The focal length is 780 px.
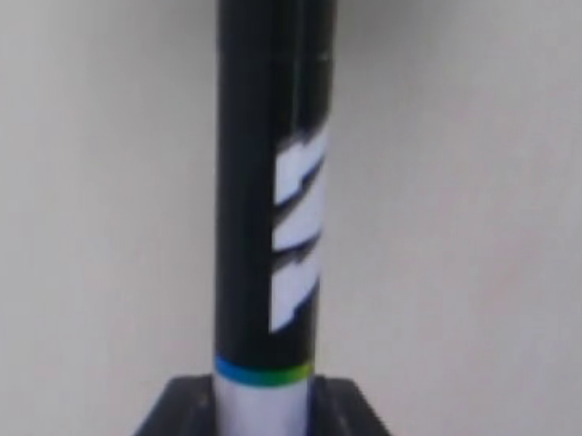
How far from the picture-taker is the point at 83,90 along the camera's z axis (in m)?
0.171

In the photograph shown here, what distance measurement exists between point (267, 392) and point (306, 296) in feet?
0.043

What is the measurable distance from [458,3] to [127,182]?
0.259 ft

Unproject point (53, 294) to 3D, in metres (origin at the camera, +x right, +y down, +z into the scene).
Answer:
(-0.057, 0.018, 0.185)

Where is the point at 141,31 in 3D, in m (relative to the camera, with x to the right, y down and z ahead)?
(-0.031, -0.039, 0.165)

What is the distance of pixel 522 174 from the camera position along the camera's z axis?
0.158 m

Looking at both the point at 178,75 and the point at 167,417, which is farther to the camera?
the point at 178,75

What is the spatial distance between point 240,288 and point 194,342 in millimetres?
93

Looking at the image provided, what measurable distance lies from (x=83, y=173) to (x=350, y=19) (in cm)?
6.8

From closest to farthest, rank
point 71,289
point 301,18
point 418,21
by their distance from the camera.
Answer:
point 301,18, point 418,21, point 71,289

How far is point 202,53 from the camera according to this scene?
0.537ft

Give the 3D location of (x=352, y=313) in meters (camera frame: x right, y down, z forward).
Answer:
(0.013, 0.021, 0.173)

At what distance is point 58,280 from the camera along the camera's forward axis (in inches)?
7.25

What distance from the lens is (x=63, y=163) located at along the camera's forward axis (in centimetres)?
17.6

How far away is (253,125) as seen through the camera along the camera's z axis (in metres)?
0.086

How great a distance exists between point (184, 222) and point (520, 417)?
0.277 ft

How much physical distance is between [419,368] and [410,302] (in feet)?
0.051

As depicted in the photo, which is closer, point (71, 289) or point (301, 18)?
point (301, 18)

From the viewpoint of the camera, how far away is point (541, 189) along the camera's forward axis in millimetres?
159

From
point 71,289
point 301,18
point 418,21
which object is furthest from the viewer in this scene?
point 71,289

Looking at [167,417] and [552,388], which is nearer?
[167,417]

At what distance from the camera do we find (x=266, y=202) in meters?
0.088

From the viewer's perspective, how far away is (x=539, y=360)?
0.551 ft
